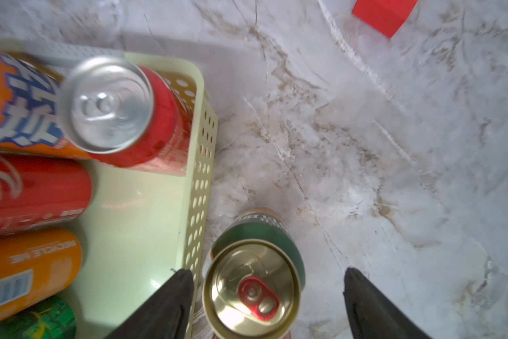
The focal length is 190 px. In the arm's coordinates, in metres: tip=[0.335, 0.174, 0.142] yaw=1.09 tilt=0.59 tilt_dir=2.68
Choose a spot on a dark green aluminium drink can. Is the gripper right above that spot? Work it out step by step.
Dark green aluminium drink can: at (46, 322)
Spot straight below the gripper: (270, 269)
Gap right in the picture ≈ -0.213 m
Gap up in the picture ≈ -0.074 m
Picture right, in the arm's axes = (cos(yaw), sin(yaw)) = (cos(1.09), sin(1.09)) = (0.462, 0.887)
Picture up, in the arm's axes = (-sin(yaw), cos(yaw)) = (-0.887, 0.462)
Move = gap right × picture right + gap up × picture up = -0.213 × (0.462, 0.887) + (-0.074) × (-0.887, 0.462) = (-0.033, -0.223) m
New position = tip + move = (0.335, 0.174) + (-0.033, -0.223) = (0.302, -0.049) m
Length of the move = √((-0.033)² + (-0.223)²) = 0.225 m
Lined up (within 0.02 m)? 0.225 ≥ 0.02, so no
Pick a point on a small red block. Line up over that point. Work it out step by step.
Small red block: at (385, 14)
Spot straight below the gripper: (270, 269)
Gap right in the picture ≈ 0.130 m
Gap up in the picture ≈ 0.229 m
Picture right, in the arm's axes = (cos(yaw), sin(yaw)) = (cos(1.09), sin(1.09)) = (0.462, 0.887)
Picture up, in the arm's axes = (-sin(yaw), cos(yaw)) = (-0.887, 0.462)
Move = gap right × picture right + gap up × picture up = 0.130 × (0.462, 0.887) + 0.229 × (-0.887, 0.462) = (-0.143, 0.221) m
New position = tip + move = (0.335, 0.174) + (-0.143, 0.221) = (0.192, 0.395) m
Length of the move = √((-0.143)² + 0.221²) = 0.263 m
Lined up before the move (within 0.02 m)? 0.263 ≥ 0.02, so no
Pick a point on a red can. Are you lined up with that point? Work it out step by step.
Red can: at (46, 189)
Spot straight below the gripper: (270, 269)
Gap right in the picture ≈ -0.199 m
Gap up in the picture ≈ 0.042 m
Picture right, in the arm's axes = (cos(yaw), sin(yaw)) = (cos(1.09), sin(1.09)) = (0.462, 0.887)
Picture up, in the arm's axes = (-sin(yaw), cos(yaw)) = (-0.887, 0.462)
Move = gap right × picture right + gap up × picture up = -0.199 × (0.462, 0.887) + 0.042 × (-0.887, 0.462) = (-0.129, -0.157) m
New position = tip + move = (0.335, 0.174) + (-0.129, -0.157) = (0.206, 0.017) m
Length of the move = √((-0.129)² + (-0.157)²) = 0.203 m
Lined up (within 0.02 m)? 0.203 ≥ 0.02, so no
